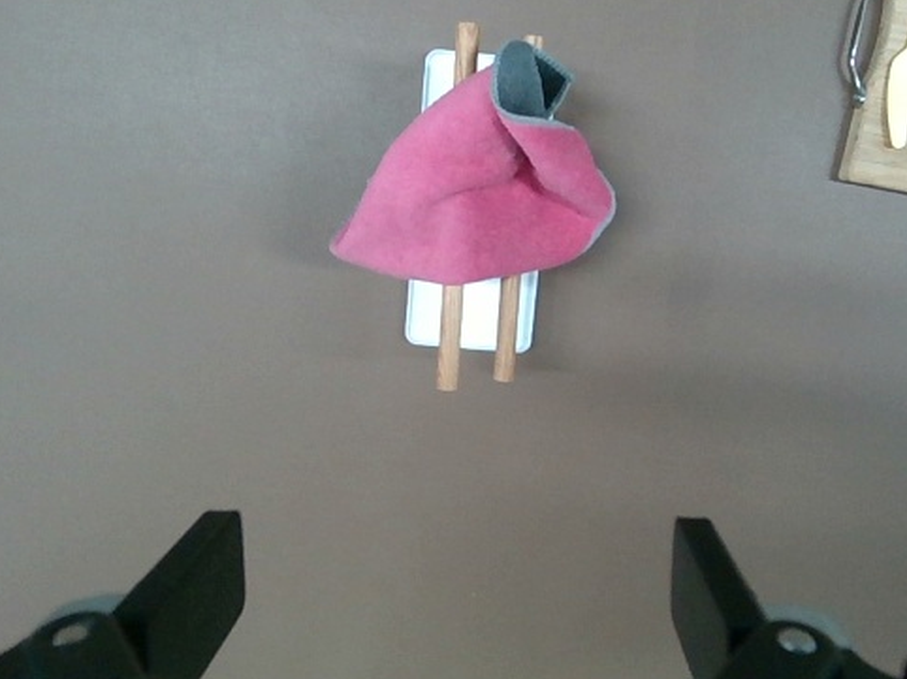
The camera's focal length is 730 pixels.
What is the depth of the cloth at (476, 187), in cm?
49.8
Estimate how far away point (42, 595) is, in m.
0.64
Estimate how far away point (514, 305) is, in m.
0.52
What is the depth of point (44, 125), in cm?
58.5
